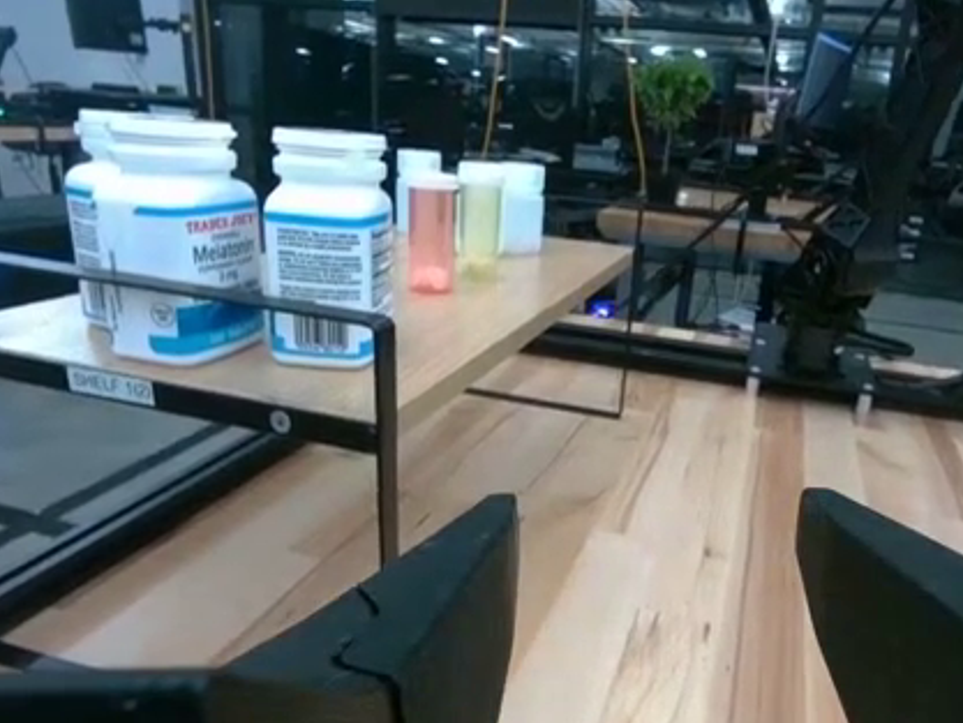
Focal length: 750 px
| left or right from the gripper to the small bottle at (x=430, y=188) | left |
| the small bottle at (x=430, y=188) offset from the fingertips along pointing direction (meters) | 0.300 |
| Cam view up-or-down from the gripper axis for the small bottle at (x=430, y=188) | up |
